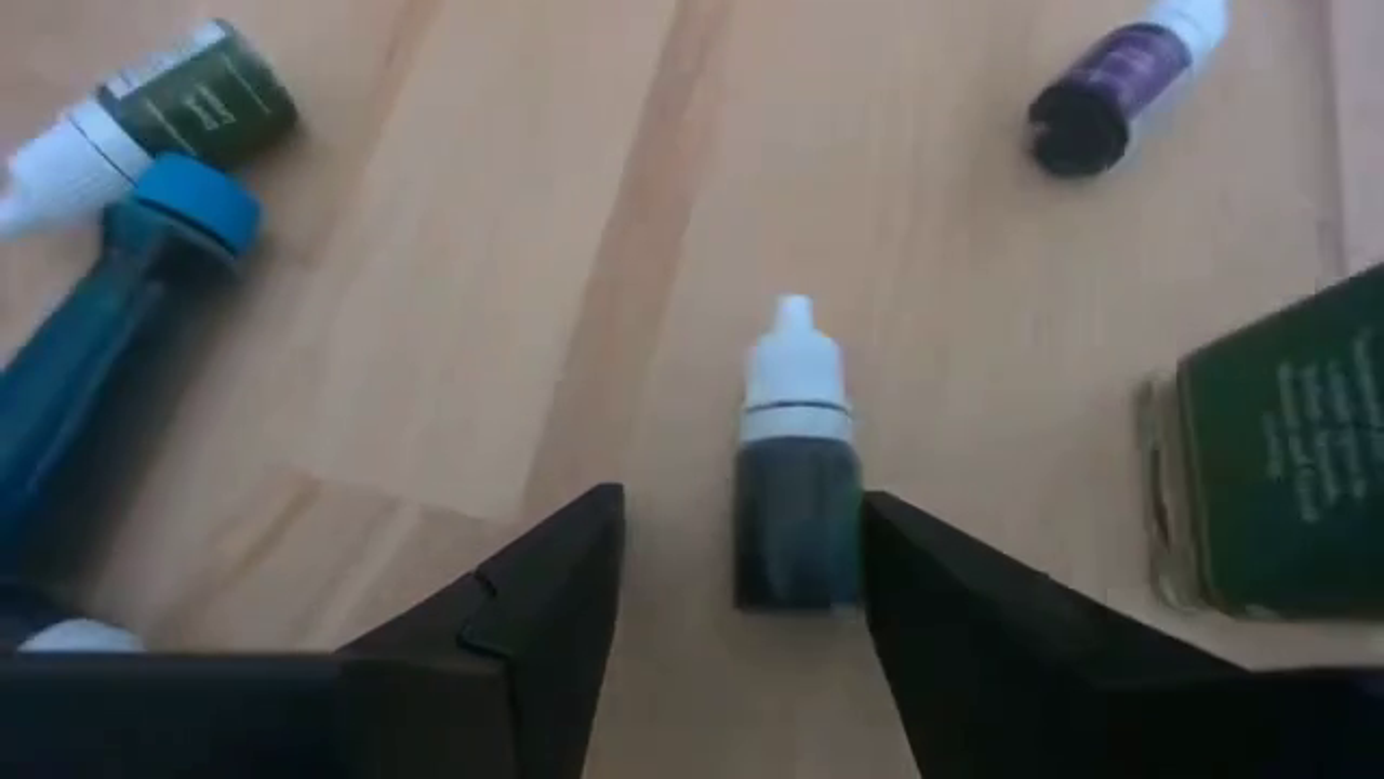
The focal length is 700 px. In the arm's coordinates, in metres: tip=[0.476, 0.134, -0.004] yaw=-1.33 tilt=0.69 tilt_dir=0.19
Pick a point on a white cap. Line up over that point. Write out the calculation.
White cap: pixel (796, 377)
Going straight down, the gripper lands at: (755, 512)
Gap right in the image ~ 0.005 m
Gap up in the image ~ 0.018 m
Image right, in the arm's axes = (cos(yaw), sin(yaw)) = (cos(-1.33), sin(-1.33)) = (0.238, -0.971)
Image up, in the arm's axes = (-sin(yaw), cos(yaw)) = (0.971, 0.238)
Move = gap right * image right + gap up * image up = 0.005 * (0.238, -0.971) + 0.018 * (0.971, 0.238) = (0.019, -0.001) m
New position = tip + move = (0.476, 0.134) + (0.019, -0.001) = (0.495, 0.133) m
Distance to move = sqrt(0.019**2 + (-0.001)**2) = 0.019 m
Already lined up (within 0.02 m)? 0.019 < 0.02, so yes
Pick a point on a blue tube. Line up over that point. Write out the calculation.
Blue tube: pixel (109, 358)
Going straight down, the gripper lands at: (755, 512)
Gap right in the image ~ -0.096 m
Gap up in the image ~ 0.019 m
Image right, in the arm's axes = (cos(yaw), sin(yaw)) = (cos(-1.33), sin(-1.33)) = (0.238, -0.971)
Image up, in the arm's axes = (-sin(yaw), cos(yaw)) = (0.971, 0.238)
Move = gap right * image right + gap up * image up = -0.096 * (0.238, -0.971) + 0.019 * (0.971, 0.238) = (-0.004, 0.098) m
New position = tip + move = (0.476, 0.134) + (-0.004, 0.098) = (0.472, 0.232) m
Distance to move = sqrt((-0.004)**2 + 0.098**2) = 0.098 m
Already lined up (within 0.02 m)? 0.098 >= 0.02, so no
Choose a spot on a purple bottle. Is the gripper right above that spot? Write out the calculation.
Purple bottle: pixel (1114, 89)
Going straight down, the gripper lands at: (755, 512)
Gap right in the image ~ 0.062 m
Gap up in the image ~ 0.070 m
Image right, in the arm's axes = (cos(yaw), sin(yaw)) = (cos(-1.33), sin(-1.33)) = (0.238, -0.971)
Image up, in the arm's axes = (-sin(yaw), cos(yaw)) = (0.971, 0.238)
Move = gap right * image right + gap up * image up = 0.062 * (0.238, -0.971) + 0.070 * (0.971, 0.238) = (0.083, -0.044) m
New position = tip + move = (0.476, 0.134) + (0.083, -0.044) = (0.559, 0.090) m
Distance to move = sqrt(0.083**2 + (-0.044)**2) = 0.094 m
Lined up (within 0.02 m)? 0.094 >= 0.02, so no
